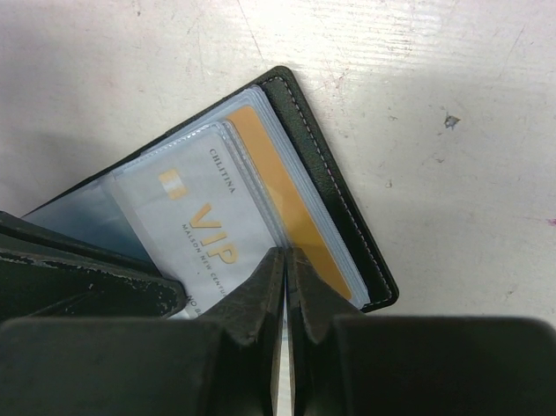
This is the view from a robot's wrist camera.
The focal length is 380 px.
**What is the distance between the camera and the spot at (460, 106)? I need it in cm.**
13.1 centimetres

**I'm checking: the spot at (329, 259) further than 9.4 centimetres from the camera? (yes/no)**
Yes

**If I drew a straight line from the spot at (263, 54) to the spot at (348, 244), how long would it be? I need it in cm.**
8.0 centimetres

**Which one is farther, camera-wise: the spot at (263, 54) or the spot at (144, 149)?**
The spot at (144, 149)

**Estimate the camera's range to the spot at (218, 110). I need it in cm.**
14.6 centimetres

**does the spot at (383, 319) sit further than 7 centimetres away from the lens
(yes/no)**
No

